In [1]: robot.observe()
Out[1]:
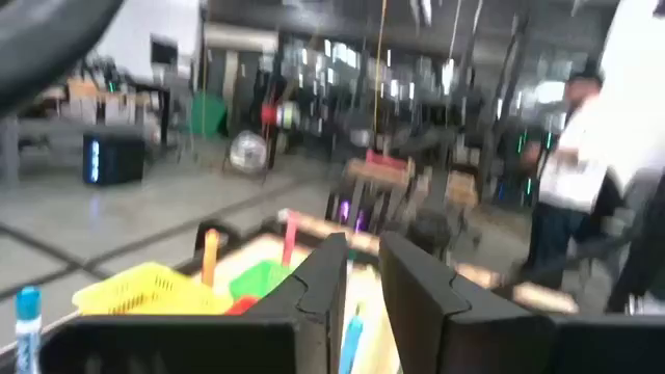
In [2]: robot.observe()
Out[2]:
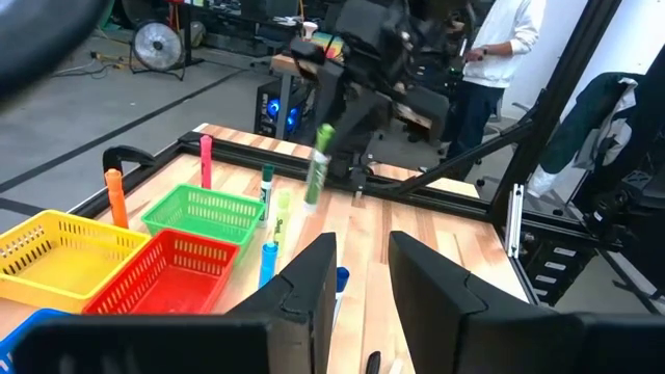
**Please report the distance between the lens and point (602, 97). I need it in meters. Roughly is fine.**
1.9 metres.

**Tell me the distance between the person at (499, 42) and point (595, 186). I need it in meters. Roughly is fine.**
1.3 metres.

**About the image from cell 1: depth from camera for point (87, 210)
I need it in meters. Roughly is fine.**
2.6 metres.

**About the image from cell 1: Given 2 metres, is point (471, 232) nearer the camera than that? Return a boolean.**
False

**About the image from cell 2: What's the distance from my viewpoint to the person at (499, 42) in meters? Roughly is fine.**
1.9 metres.

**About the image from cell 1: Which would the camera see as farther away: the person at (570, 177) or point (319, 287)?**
The person at (570, 177).

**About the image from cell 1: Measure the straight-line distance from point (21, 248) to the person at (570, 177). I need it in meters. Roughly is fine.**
3.2 metres.

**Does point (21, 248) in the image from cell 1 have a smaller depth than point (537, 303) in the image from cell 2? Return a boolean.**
False

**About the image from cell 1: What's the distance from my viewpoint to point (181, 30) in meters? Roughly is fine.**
4.1 metres.

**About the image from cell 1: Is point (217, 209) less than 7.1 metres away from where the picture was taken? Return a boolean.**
True

